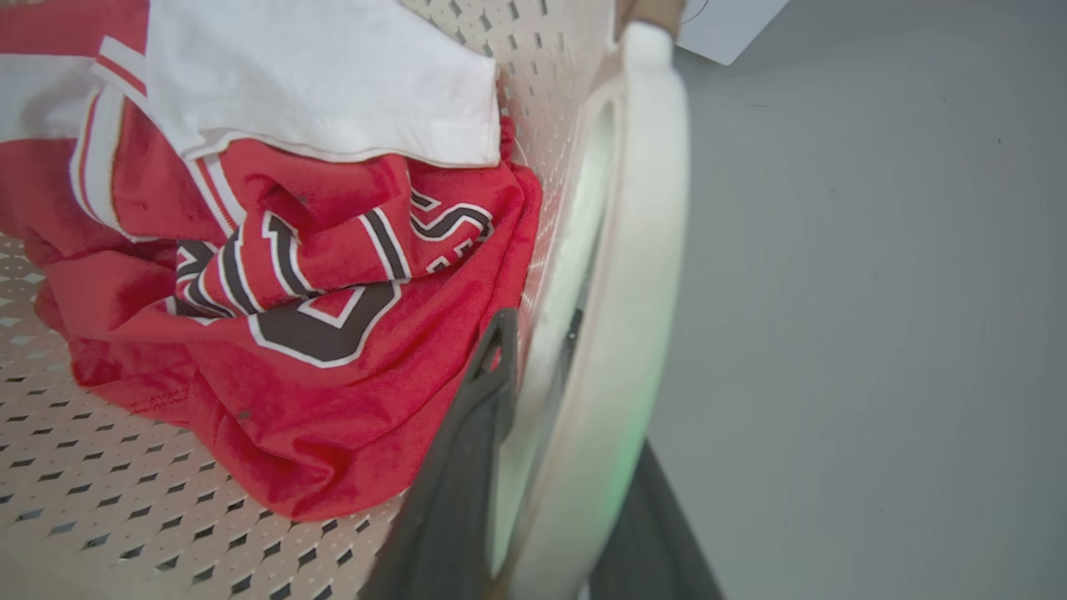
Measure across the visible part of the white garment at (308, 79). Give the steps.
True size ≈ 13.4 cm
Opposite edges: (146, 75), (494, 85)
Size in pixels = √((494 − 146)² + (85 − 75)²) = 348 px
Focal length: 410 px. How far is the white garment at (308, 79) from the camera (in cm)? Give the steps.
Distance = focal length × true size ÷ size in pixels = 410 × 13.4 ÷ 348 = 15.8 cm
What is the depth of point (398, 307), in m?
0.169
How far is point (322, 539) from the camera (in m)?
0.157
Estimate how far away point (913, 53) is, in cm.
44.1
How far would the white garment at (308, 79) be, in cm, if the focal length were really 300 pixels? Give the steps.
Distance = focal length × true size ÷ size in pixels = 300 × 13.4 ÷ 348 = 11.6 cm
